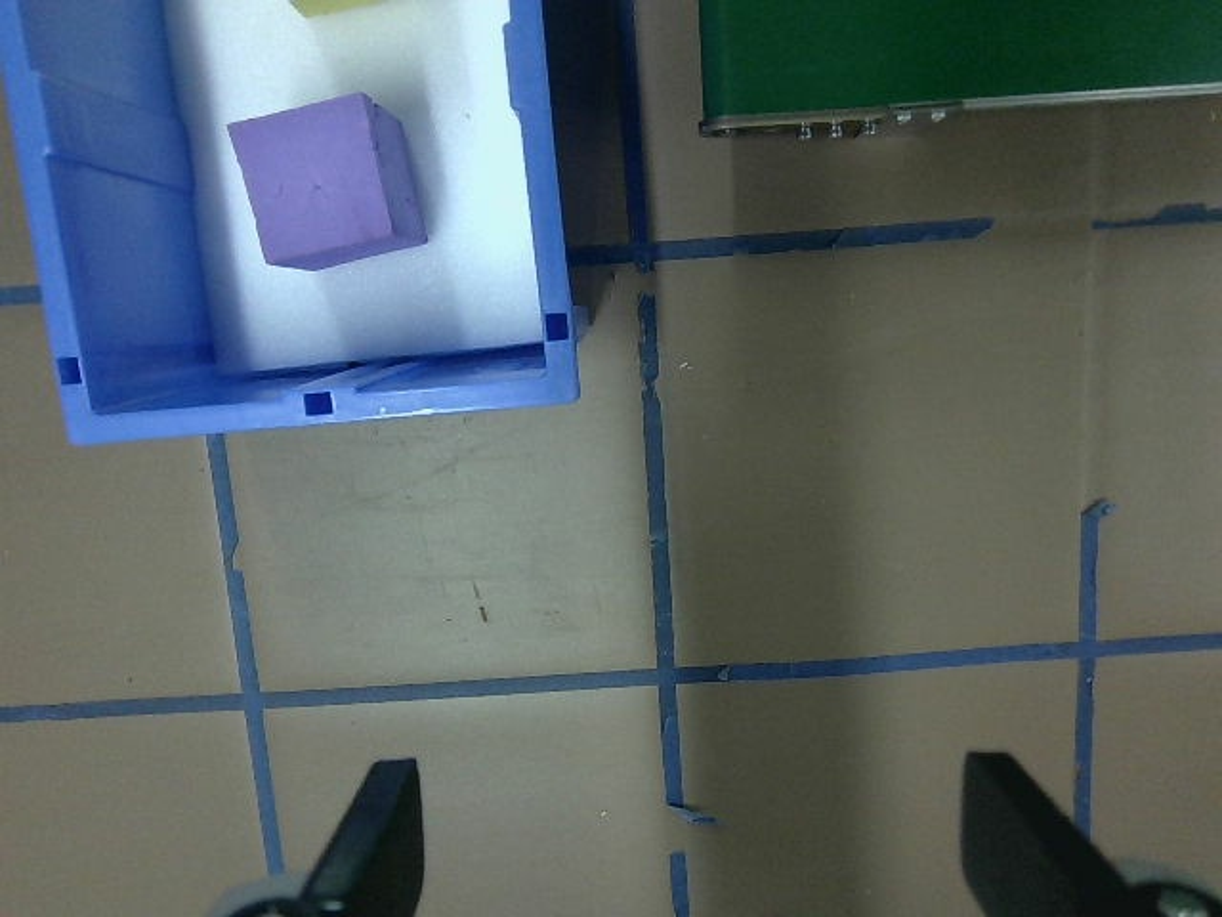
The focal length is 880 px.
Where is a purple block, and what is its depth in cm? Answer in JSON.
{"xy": [325, 163], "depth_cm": 37.2}
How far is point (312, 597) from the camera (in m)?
0.501
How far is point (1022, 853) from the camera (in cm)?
11.9
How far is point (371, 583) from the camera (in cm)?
49.8
